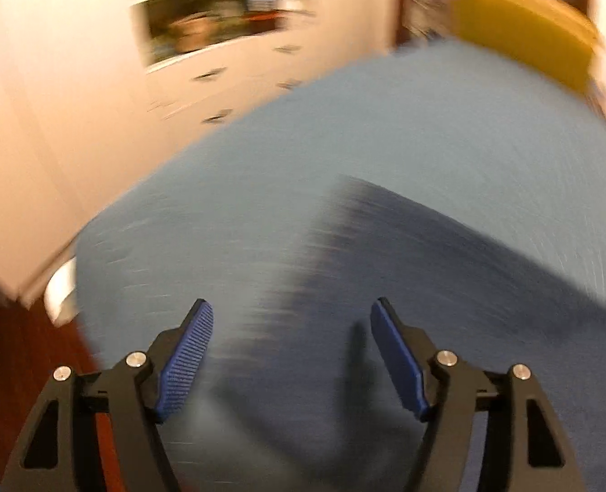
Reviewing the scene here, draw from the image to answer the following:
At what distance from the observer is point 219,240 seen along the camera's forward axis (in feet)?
0.718

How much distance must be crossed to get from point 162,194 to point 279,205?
0.124m

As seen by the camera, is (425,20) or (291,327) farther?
(425,20)

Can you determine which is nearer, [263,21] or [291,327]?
[291,327]

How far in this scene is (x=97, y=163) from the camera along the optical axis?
2.676ft

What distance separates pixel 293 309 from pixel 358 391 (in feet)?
0.222

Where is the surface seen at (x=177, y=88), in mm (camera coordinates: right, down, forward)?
(-503, -634, 930)

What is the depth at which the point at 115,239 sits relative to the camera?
0.226 metres

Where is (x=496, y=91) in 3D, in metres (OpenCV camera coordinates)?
(0.466, -0.357, 0.477)

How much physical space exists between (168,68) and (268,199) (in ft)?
3.329

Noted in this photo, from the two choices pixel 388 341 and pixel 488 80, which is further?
pixel 488 80

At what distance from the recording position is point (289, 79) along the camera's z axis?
1333 mm

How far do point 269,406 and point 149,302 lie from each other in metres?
0.116

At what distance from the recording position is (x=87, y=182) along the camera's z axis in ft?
2.668

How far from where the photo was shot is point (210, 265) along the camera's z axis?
204 mm

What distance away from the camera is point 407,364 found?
0.257 ft

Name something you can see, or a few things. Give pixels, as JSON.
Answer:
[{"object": "pants", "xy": [451, 289]}]

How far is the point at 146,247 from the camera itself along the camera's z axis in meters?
0.217
